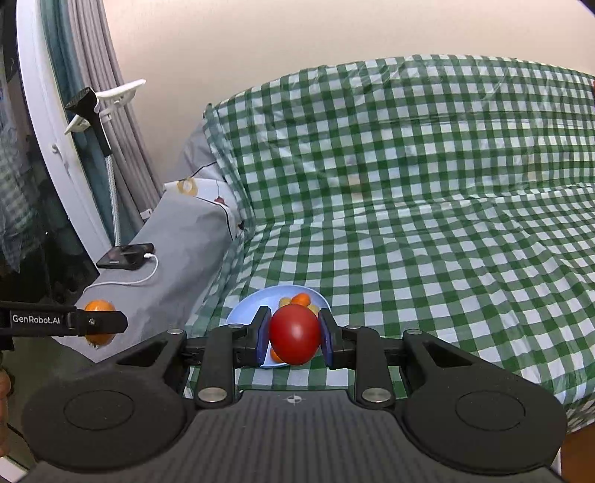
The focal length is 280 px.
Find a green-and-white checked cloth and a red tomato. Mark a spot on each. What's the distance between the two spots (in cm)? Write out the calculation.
Green-and-white checked cloth: pixel (426, 191), depth ≈ 76.1 cm
Red tomato: pixel (294, 331), depth ≈ 12.6 cm
Gap across the image ≈ 44.9 cm
Depth gap = 76.1 - 12.6 = 63.5 cm
Distance = sqrt(gap across the image^2 + depth gap^2) = sqrt(44.9^2 + 63.5^2) = 77.8 cm
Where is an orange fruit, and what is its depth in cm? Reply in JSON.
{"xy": [97, 339], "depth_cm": 18.0}
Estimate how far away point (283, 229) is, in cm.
80.9
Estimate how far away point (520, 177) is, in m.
0.64
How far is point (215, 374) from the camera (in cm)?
6.7
